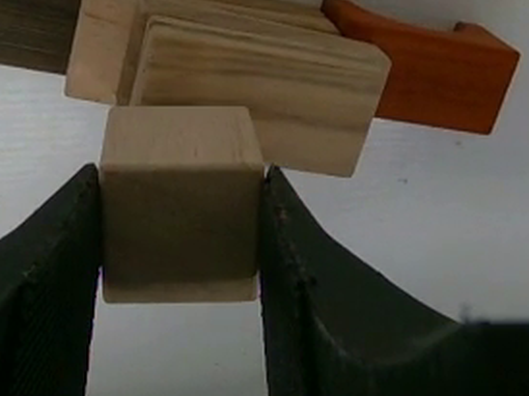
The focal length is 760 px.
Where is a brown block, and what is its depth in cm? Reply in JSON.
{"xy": [182, 170], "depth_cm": 13.6}
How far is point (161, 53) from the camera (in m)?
0.18
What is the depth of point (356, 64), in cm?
18.7
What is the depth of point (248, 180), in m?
0.14
